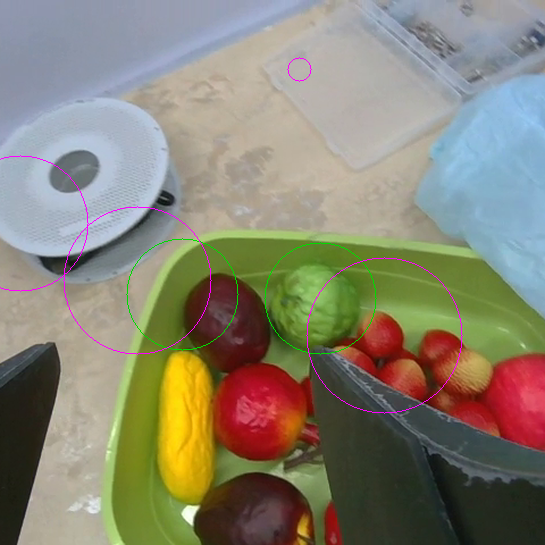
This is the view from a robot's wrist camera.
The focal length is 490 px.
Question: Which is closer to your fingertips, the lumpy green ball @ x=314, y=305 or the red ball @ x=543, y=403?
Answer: the lumpy green ball

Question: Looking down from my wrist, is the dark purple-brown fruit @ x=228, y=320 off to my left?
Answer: nope

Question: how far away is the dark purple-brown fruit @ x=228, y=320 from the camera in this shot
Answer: 39.9 cm

